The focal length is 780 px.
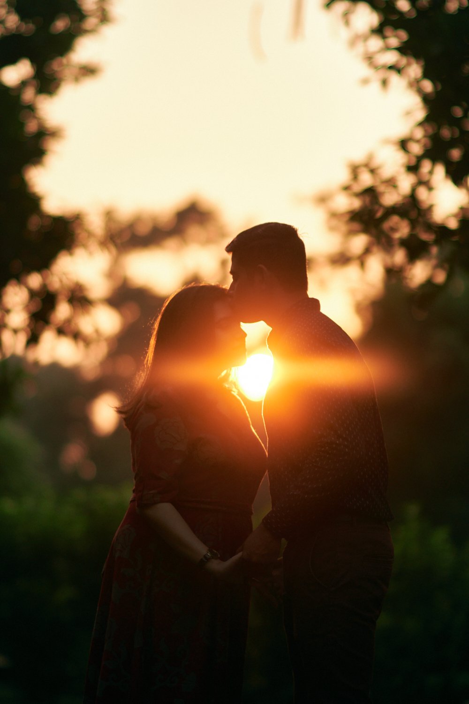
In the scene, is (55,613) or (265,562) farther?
(55,613)

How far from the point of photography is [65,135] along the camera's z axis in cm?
1611

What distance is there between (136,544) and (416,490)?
85.2ft

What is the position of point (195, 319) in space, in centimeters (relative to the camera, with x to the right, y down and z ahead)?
(-19, -16, 386)

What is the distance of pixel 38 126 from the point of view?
15914mm

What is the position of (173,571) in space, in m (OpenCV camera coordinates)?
(-0.27, 0.99, 3.51)

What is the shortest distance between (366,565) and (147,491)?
1.00m

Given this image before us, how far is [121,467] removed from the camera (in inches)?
2126

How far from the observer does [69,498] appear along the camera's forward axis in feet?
34.3

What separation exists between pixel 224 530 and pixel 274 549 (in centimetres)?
48

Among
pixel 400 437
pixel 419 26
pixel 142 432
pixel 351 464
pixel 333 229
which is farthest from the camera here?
pixel 400 437

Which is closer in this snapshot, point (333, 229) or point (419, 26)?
point (419, 26)

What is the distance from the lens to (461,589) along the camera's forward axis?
7.36 meters

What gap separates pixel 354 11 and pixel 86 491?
6987 mm

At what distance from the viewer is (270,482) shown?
128 inches

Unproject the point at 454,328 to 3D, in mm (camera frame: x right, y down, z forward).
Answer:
(7952, -855, 28125)

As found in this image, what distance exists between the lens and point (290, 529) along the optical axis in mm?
3076

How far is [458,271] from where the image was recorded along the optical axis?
1838 centimetres

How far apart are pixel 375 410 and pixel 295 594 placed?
0.82 metres

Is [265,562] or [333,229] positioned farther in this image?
[333,229]

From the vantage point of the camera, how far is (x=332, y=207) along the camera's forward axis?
266 inches

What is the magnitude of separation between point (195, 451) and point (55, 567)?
6.44 meters

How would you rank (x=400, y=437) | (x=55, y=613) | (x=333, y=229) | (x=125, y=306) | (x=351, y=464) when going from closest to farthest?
(x=351, y=464)
(x=333, y=229)
(x=55, y=613)
(x=400, y=437)
(x=125, y=306)
